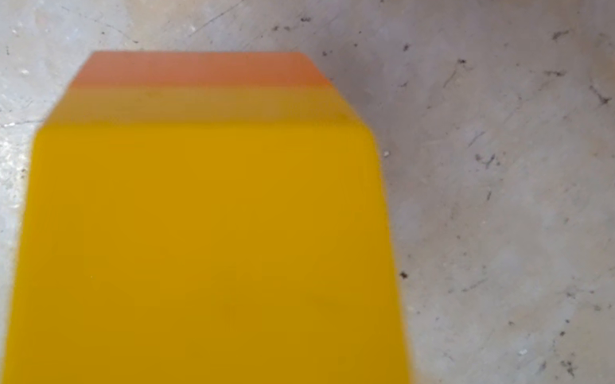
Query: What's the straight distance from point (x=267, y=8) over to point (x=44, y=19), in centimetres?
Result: Best guess: 7.3 centimetres.
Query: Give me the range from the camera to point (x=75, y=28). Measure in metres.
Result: Point (x=75, y=28) sits about 0.159 metres away.
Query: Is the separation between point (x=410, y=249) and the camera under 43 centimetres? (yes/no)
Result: yes
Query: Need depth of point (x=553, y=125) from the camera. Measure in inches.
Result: Approximately 8.4 inches.
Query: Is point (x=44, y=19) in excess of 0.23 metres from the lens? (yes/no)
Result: no
